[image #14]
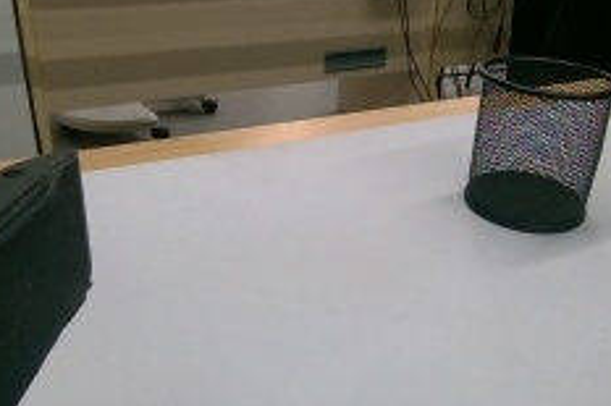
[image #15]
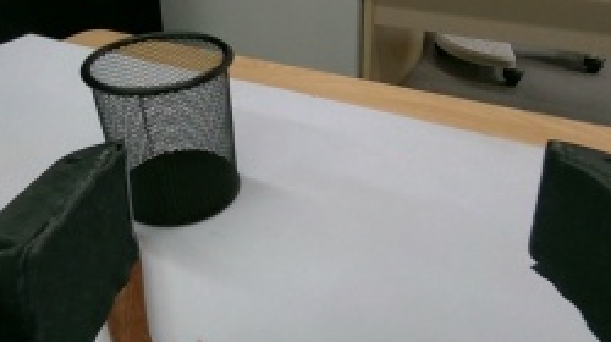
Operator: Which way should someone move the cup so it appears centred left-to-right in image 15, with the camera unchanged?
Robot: Right
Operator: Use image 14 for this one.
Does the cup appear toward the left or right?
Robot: Right
